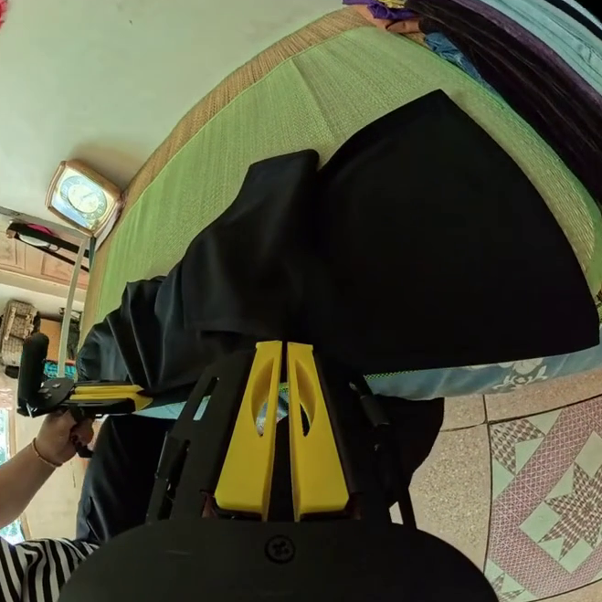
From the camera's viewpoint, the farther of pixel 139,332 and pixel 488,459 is pixel 488,459.
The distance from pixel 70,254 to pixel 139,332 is 126.8 centimetres.
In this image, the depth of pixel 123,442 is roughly 42.1 centimetres.
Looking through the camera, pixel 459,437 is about 56.1 centimetres away.
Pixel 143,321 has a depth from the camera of 42.1 centimetres.
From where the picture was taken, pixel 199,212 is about 45.8 centimetres away.
